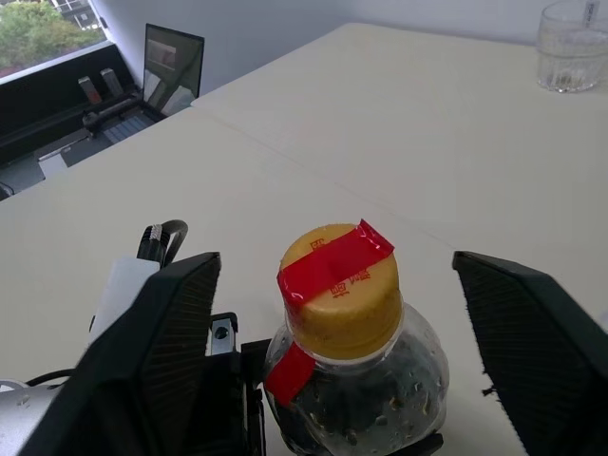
(1) So how far away from us is the surface at (129,128) in this picture? In m, please. Roughly is fine.
Solution: 0.93 m
(2) What's the camera's distance to the cap? In m, please. Roughly is fine.
Solution: 0.09 m
